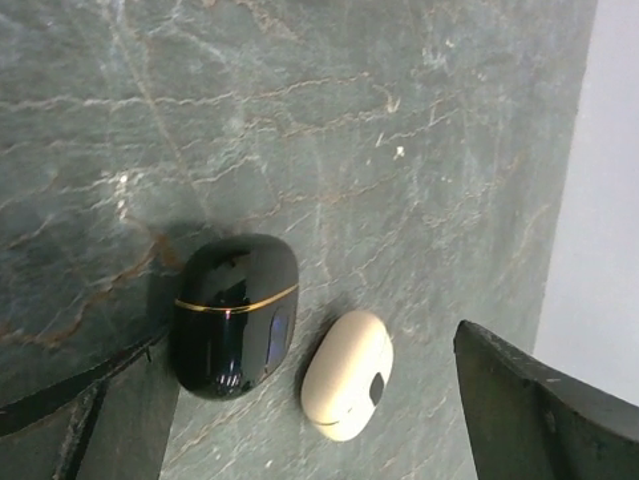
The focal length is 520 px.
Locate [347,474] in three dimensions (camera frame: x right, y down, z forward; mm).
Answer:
(15, 123, 266)

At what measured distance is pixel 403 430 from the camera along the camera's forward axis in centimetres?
32.3

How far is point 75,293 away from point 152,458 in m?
0.043

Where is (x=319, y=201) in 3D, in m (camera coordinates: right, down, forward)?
(0.000, -0.015, 0.205)

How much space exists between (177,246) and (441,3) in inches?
7.94

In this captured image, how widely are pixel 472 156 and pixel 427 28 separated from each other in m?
0.112

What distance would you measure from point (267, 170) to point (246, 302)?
0.178ft

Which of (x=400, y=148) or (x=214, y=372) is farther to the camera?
(x=400, y=148)

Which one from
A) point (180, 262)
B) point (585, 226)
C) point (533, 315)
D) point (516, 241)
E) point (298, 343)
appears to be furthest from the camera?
point (585, 226)

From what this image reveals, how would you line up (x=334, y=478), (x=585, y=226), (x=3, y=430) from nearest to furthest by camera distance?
1. (x=3, y=430)
2. (x=334, y=478)
3. (x=585, y=226)

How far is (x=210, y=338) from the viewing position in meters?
0.133

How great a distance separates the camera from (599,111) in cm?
67.5

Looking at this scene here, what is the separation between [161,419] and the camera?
5.06 inches

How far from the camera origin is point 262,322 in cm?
14.3

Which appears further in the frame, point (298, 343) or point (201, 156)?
point (298, 343)

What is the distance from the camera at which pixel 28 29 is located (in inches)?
4.23

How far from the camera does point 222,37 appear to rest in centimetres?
15.1

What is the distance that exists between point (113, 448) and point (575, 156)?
71.8 cm

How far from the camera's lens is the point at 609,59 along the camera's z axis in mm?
670

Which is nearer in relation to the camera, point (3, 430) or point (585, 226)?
point (3, 430)

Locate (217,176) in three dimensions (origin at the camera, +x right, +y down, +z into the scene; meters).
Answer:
(-0.030, -0.019, 0.157)

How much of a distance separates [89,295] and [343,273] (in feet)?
0.401

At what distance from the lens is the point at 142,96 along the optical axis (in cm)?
13.2
